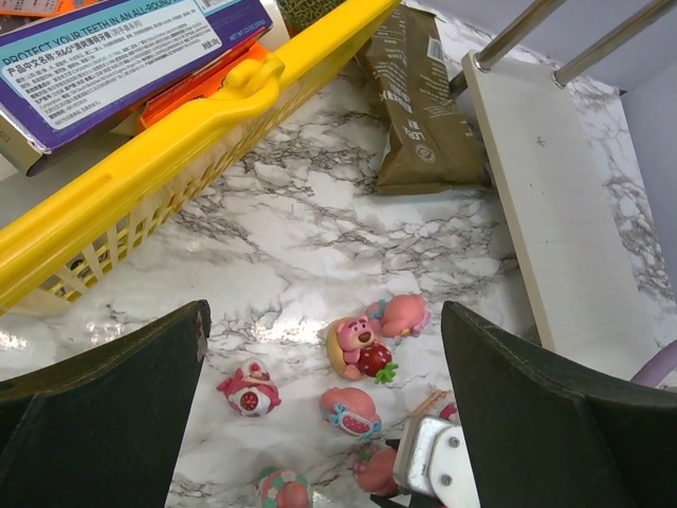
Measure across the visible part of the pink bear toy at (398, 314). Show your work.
Physical span ≈ 4.0 cm
Edge pixels: (397, 296), (400, 337)
Span in the image = √((400 − 397)² + (337 − 296)²) = 41 px
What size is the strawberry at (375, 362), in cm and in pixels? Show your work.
Physical span ≈ 3.6 cm
Edge pixels: (367, 347), (386, 383)
Span in the image = √((386 − 367)² + (383 − 347)²) = 41 px
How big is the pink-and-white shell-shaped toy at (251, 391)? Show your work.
Physical span ≈ 3.6 cm
Edge pixels: (232, 407), (270, 377)
Span in the image = √((270 − 232)² + (407 − 377)²) = 48 px
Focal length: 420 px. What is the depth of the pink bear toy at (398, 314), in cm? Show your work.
Depth = focal length × physical span ÷ span in the image = 420 × 4.0 ÷ 41 = 41.0 cm
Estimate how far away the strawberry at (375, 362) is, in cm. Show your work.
Depth = focal length × physical span ÷ span in the image = 420 × 3.6 ÷ 41 = 36.9 cm
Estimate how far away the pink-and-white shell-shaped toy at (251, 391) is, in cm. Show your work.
Depth = focal length × physical span ÷ span in the image = 420 × 3.6 ÷ 48 = 31.5 cm
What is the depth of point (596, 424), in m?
0.060
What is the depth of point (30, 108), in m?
0.177
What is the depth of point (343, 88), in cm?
50.9
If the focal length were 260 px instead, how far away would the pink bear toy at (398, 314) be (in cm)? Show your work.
Depth = focal length × physical span ÷ span in the image = 260 × 4.0 ÷ 41 = 25.4 cm
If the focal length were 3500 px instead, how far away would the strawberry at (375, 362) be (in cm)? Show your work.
Depth = focal length × physical span ÷ span in the image = 3500 × 3.6 ÷ 41 = 307.3 cm
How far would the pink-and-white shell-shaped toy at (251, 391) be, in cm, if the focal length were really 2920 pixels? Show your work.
Depth = focal length × physical span ÷ span in the image = 2920 × 3.6 ÷ 48 = 219.0 cm
